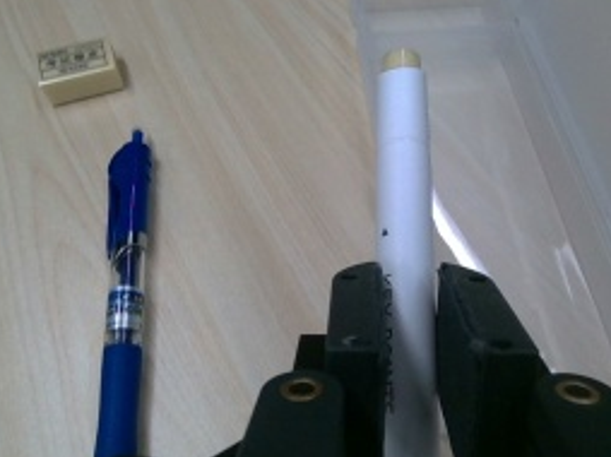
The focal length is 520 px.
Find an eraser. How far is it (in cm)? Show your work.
Position in the image: (75, 73)
Edges: (40, 81), (117, 62)
Span in pixels = sqrt((117 - 40)^2 + (81 - 62)^2) = 79 px
Actual span ≈ 3.2 cm
Distance = focal length * actual span / span in pixels = 520 * 3.2 / 79 = 21.1 cm
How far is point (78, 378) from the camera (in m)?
0.170
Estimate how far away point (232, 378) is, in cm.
17.2
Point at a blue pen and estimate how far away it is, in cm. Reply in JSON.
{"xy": [126, 304], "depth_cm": 17.2}
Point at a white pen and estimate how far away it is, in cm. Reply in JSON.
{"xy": [405, 205], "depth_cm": 10.1}
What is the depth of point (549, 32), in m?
0.220
